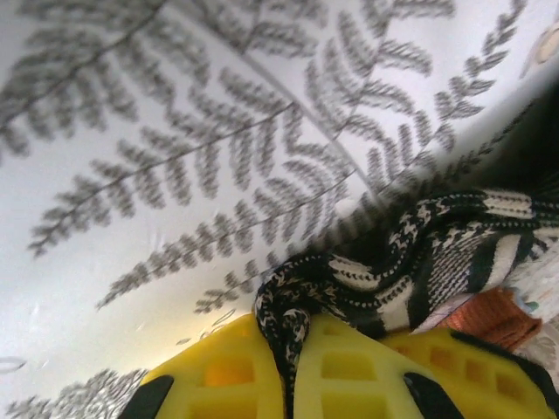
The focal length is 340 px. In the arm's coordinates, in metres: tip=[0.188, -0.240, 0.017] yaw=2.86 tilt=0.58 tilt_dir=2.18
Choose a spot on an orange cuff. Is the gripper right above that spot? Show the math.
Orange cuff: pixel (493, 319)
Going straight down, the gripper lands at: (276, 311)
Gap right in the image ≈ 0.119 m
Gap up in the image ≈ -0.083 m
Image right, in the arm's axes = (cos(yaw), sin(yaw)) = (cos(2.86), sin(2.86)) = (-0.961, 0.278)
Image up, in the arm's axes = (-sin(yaw), cos(yaw)) = (-0.278, -0.961)
Move = gap right × image right + gap up × image up = 0.119 × (-0.961, 0.278) + (-0.083) × (-0.278, -0.961) = (-0.091, 0.113) m
Goal = tip + move = (0.188, -0.240) + (-0.091, 0.113) = (0.097, -0.127) m
Length of the move = √((-0.091)² + 0.113²) = 0.145 m
Lined up (within 0.02 m)? 0.145 ≥ 0.02, so no
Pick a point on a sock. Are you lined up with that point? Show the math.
Sock: pixel (293, 345)
Going straight down, the gripper lands at: (276, 311)
Gap right in the image ≈ -0.004 m
Gap up in the image ≈ 0.017 m, ignoring height (the point only appears below the landing spot because of the viewpoint)
Image right, in the arm's axes = (cos(yaw), sin(yaw)) = (cos(2.86), sin(2.86)) = (-0.961, 0.278)
Image up, in the arm's axes = (-sin(yaw), cos(yaw)) = (-0.278, -0.961)
Move = gap right × image right + gap up × image up = -0.004 × (-0.961, 0.278) + 0.017 × (-0.278, -0.961) = (-0.001, -0.017) m
Goal = tip + move = (0.188, -0.240) + (-0.001, -0.017) = (0.187, -0.257) m
Length of the move = √((-0.001)² + (-0.017)²) = 0.017 m
Lined up (within 0.02 m)? 0.017 < 0.02, so yes
